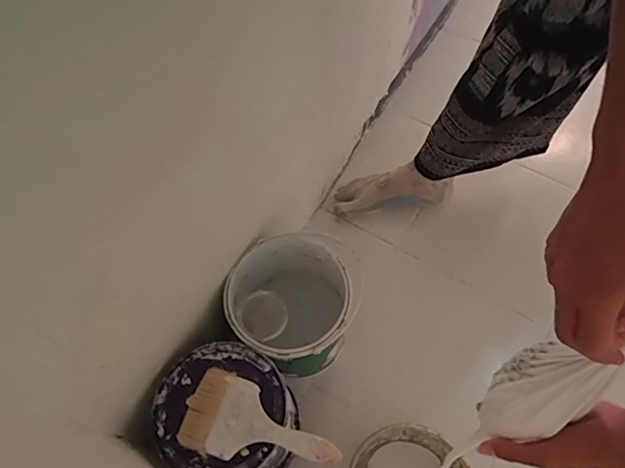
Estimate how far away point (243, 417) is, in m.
0.575
